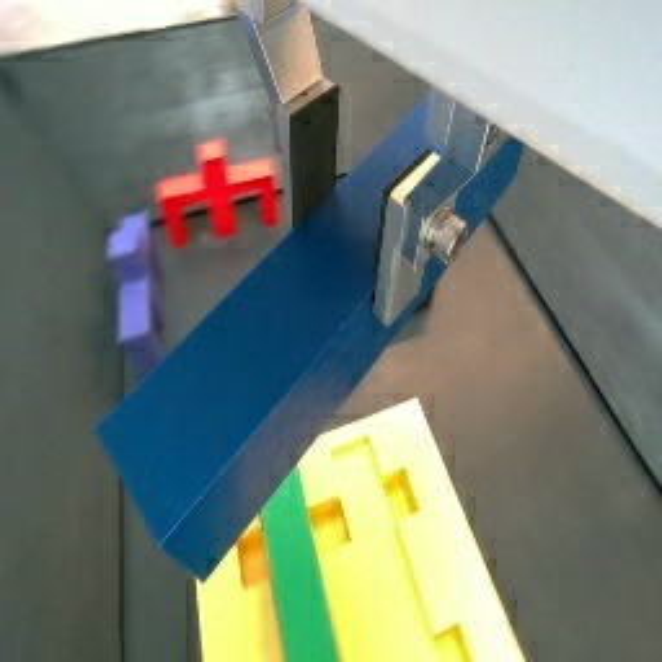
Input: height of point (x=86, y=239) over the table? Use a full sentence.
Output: Measured up from the table, point (x=86, y=239) is at 38 millimetres.
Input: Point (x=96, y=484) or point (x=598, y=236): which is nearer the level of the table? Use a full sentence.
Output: The one that's lower is point (x=96, y=484).
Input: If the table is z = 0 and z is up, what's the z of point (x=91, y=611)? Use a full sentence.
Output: Point (x=91, y=611) is 28 millimetres above the table.
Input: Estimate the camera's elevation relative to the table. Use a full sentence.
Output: The camera is 404 millimetres above the table.
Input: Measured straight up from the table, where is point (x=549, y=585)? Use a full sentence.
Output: Relative to the table, the height of point (x=549, y=585) is 0 millimetres.
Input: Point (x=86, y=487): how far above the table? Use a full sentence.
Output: Relative to the table, the height of point (x=86, y=487) is 33 millimetres.
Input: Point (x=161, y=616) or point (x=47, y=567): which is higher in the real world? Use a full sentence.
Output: The one that's higher is point (x=47, y=567).
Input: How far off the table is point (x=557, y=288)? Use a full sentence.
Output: Measured up from the table, point (x=557, y=288) is at 18 millimetres.
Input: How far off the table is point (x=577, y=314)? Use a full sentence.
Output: Relative to the table, the height of point (x=577, y=314) is 22 millimetres.
